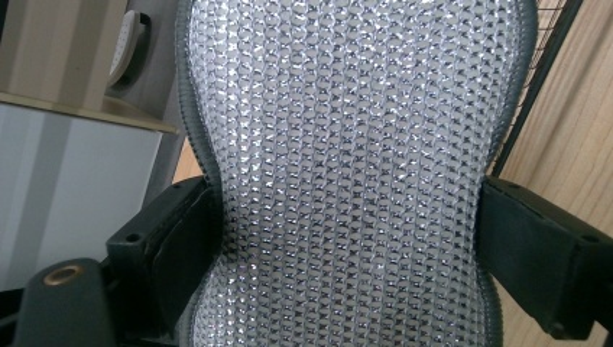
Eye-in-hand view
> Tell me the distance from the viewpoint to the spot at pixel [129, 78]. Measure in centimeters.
172.5 centimeters from the camera.
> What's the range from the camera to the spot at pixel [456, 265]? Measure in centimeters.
That's 8.2 centimeters.
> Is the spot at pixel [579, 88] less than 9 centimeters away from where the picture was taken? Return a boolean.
False
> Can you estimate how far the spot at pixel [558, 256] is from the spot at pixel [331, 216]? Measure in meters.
The distance is about 0.048 meters.
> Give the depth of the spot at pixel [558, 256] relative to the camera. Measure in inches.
2.4 inches.
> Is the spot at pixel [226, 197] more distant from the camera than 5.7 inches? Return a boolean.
False
